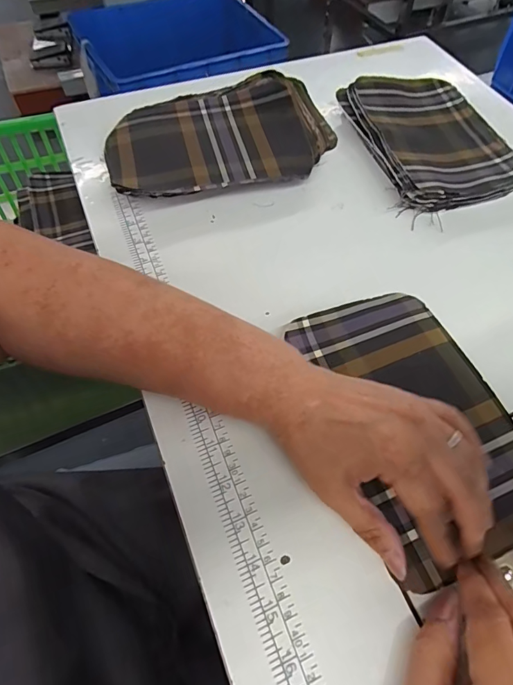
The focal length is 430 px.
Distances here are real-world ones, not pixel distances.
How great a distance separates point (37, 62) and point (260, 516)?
6.792 ft

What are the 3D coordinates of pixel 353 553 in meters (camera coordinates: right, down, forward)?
(0.059, 0.127, 0.263)

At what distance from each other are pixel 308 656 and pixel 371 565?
5.9 cm

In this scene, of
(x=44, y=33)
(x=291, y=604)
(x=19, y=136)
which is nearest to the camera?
(x=291, y=604)

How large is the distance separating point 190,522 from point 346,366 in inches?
6.08

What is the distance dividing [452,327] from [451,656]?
0.727 ft

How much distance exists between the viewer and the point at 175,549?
41.5cm

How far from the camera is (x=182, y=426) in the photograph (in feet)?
1.00

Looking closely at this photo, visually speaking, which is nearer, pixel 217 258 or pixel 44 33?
pixel 217 258

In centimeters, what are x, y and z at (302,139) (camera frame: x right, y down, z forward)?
(4.7, -20.6, 42.2)

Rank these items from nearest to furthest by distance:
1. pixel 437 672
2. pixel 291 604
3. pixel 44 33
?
pixel 437 672 → pixel 291 604 → pixel 44 33

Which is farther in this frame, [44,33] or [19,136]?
[44,33]

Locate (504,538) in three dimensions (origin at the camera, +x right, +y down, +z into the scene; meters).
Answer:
(0.155, 0.122, 0.266)

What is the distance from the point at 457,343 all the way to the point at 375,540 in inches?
6.64

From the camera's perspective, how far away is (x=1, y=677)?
7.61 inches

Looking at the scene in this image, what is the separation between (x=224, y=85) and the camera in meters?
0.50

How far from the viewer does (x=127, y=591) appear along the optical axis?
0.40 m

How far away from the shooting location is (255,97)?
0.46m

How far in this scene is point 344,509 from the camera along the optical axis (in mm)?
256

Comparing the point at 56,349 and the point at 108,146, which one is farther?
the point at 108,146

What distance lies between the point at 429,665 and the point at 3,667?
195 millimetres

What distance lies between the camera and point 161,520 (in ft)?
1.39

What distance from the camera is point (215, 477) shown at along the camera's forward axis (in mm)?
288
